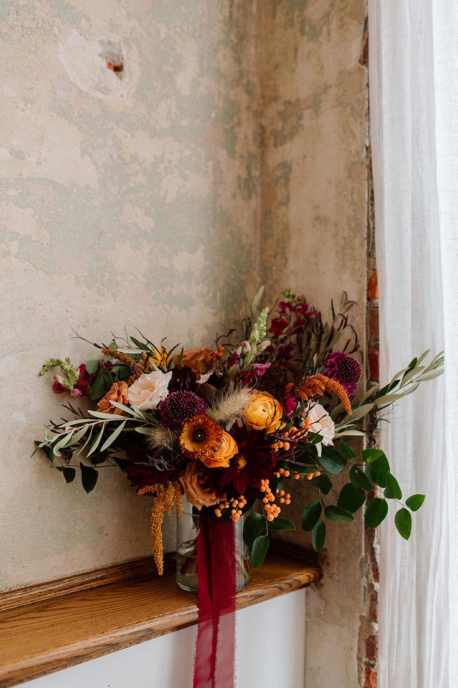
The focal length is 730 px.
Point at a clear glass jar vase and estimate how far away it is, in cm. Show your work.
Pixel: (191, 550)
Endpoints: (177, 537), (252, 571)
Size in pixels = √((252 - 177)² + (571 - 537)²) = 82 px
Physical size ≈ 11.2 cm
Depth = focal length · physical size / size in pixels = 730 · 11.2 / 82 = 99.7 cm
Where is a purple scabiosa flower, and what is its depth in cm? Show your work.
Pixel: (180, 408)
Endpoints: (159, 418), (202, 399)
Size in pixels = √((202 - 159)² + (418 - 399)²) = 47 px
Physical size ≈ 5.7 cm
Depth = focal length · physical size / size in pixels = 730 · 5.7 / 47 = 88.5 cm
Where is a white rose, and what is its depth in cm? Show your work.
Pixel: (320, 424)
Endpoints: (314, 404), (327, 446)
Size in pixels = √((327 - 314)² + (446 - 404)²) = 44 px
Physical size ≈ 5.7 cm
Depth = focal length · physical size / size in pixels = 730 · 5.7 / 44 = 94.6 cm
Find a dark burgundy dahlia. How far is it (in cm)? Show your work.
Pixel: (244, 465)
Endpoints: (223, 493), (265, 437)
Size in pixels = √((265 - 223)² + (493 - 437)²) = 70 px
Physical size ≈ 8.6 cm
Depth = focal length · physical size / size in pixels = 730 · 8.6 / 70 = 89.7 cm
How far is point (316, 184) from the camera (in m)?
1.147
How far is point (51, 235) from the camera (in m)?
0.970
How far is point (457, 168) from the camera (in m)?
0.929
